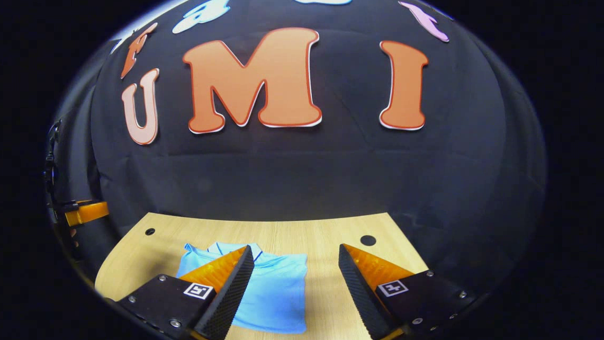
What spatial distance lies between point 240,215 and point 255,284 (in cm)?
29.7

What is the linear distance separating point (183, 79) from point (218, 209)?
0.491 m

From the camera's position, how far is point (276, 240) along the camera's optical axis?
0.475m

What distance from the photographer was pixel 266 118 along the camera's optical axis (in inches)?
14.43

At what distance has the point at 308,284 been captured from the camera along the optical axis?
0.314 m

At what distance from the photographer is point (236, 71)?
1.004 feet

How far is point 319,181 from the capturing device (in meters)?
0.473

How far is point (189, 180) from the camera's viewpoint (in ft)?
1.503

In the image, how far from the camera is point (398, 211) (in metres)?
0.565

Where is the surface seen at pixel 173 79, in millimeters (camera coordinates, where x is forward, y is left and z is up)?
(296, 345, 288)

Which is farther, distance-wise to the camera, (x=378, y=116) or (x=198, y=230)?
(x=198, y=230)

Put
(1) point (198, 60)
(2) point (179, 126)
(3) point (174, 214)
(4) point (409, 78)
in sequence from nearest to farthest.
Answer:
(1) point (198, 60), (4) point (409, 78), (2) point (179, 126), (3) point (174, 214)

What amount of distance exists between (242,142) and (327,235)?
0.398m

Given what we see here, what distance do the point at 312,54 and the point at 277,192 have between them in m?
0.429

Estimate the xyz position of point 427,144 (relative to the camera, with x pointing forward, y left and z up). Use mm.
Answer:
(402, -378, 89)

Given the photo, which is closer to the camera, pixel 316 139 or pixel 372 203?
pixel 316 139

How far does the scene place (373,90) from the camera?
13.22 inches

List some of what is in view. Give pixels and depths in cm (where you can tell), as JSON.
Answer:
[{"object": "tabletop", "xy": [323, 304]}, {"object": "shirt", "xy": [275, 293], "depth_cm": 27.9}]
